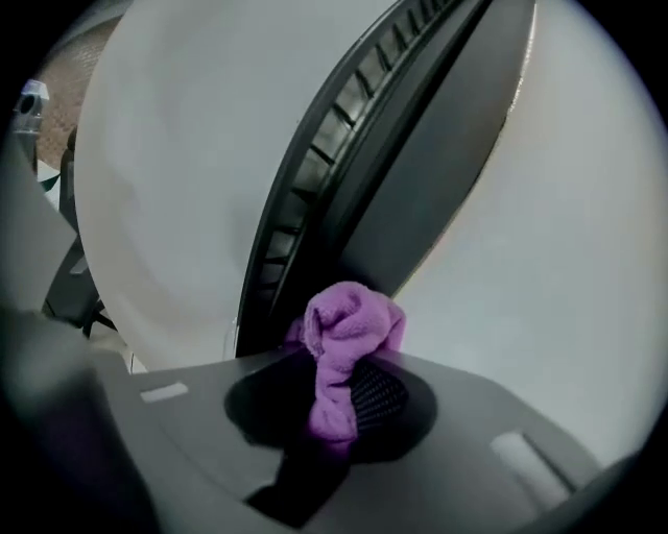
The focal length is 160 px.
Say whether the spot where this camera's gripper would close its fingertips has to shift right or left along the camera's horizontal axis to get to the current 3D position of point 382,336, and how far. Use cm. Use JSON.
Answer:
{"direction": "right", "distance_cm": 3.5}

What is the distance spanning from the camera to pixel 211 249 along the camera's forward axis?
14.9 cm

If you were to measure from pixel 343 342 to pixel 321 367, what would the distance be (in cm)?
2.3

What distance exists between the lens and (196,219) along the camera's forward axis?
13.4cm

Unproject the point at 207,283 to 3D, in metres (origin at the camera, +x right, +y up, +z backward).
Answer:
(-0.160, -0.022, -0.165)

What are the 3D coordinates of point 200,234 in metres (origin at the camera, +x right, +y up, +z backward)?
(-0.147, 0.034, -0.140)

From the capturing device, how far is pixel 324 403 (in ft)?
0.288

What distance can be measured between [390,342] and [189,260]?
0.228 m

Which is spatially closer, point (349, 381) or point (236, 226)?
point (349, 381)

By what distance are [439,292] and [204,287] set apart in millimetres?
248

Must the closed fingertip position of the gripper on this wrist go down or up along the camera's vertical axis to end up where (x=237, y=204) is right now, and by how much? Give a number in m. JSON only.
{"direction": "up", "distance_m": 0.112}

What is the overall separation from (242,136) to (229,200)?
0.208ft

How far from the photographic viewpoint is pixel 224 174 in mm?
121

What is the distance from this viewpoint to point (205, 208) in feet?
0.429

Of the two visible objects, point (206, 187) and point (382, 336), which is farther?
point (206, 187)

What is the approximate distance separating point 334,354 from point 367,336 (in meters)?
0.023

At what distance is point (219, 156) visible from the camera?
0.113 metres

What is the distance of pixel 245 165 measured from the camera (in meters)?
0.121

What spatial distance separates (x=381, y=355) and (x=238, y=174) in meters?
0.187

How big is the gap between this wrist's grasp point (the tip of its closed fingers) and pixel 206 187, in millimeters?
181

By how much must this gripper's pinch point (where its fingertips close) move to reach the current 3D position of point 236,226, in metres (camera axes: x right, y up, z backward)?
(-0.094, 0.092, -0.037)

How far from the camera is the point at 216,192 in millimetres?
127

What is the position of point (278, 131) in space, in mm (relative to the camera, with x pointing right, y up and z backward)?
(-51, 120, -112)

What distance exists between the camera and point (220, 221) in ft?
0.455
